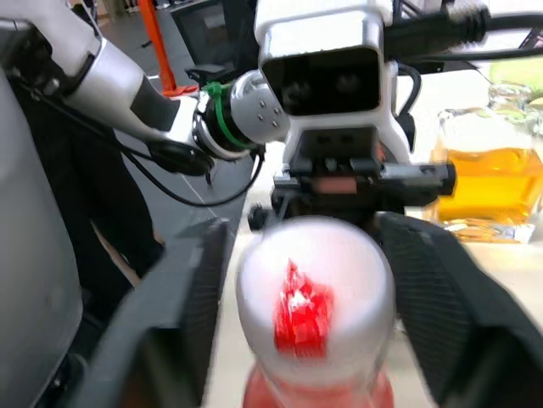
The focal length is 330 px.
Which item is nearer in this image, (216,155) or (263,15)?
(263,15)

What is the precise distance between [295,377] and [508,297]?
0.161 ft

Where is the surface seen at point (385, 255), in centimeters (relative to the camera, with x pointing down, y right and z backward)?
(1.5, 3.2, -9.5)

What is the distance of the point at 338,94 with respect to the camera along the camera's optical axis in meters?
0.126

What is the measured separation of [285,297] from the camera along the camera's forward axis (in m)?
0.079

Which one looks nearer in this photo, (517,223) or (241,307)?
(241,307)

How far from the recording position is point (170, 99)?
1.094 feet

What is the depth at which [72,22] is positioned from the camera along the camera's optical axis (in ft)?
0.853

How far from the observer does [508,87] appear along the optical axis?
0.266 m

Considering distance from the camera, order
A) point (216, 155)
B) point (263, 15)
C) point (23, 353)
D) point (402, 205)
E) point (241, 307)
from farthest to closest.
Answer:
point (216, 155) > point (23, 353) > point (402, 205) > point (263, 15) > point (241, 307)

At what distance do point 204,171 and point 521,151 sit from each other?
274 millimetres

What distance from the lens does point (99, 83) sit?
0.276m

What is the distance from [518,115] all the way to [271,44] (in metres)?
0.240

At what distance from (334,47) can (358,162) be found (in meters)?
0.053

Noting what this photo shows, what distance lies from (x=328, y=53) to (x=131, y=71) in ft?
0.817

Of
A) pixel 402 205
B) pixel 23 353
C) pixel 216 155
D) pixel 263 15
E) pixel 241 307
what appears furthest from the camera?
pixel 216 155

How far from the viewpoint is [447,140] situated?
27.6 centimetres

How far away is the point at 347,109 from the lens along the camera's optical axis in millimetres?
133

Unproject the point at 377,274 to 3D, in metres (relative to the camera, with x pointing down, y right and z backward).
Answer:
(0.018, 0.026, -0.083)

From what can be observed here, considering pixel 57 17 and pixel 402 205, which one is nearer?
pixel 402 205

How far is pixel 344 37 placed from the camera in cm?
10.5

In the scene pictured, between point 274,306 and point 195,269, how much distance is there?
0.067 feet

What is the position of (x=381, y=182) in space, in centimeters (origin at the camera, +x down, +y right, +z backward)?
(-0.8, 4.7, -14.4)
